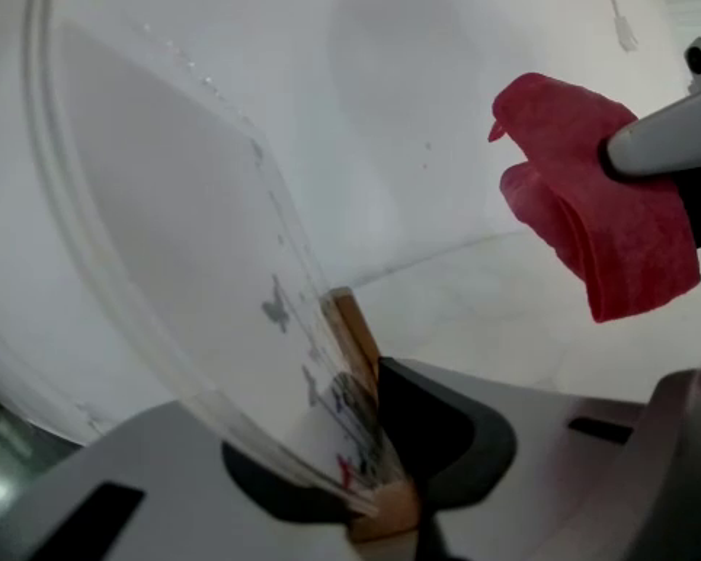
### What's the camera's distance to the spot at pixel x=551, y=221? Answer in metres.
0.093m

### Say the depth of the spot at pixel x=373, y=58. Answer in metres.
0.176m

### Not the pixel distance, the real one: how far is the spot at pixel x=453, y=191 from the spot at pixel x=518, y=157? Answer in metres.
0.138m

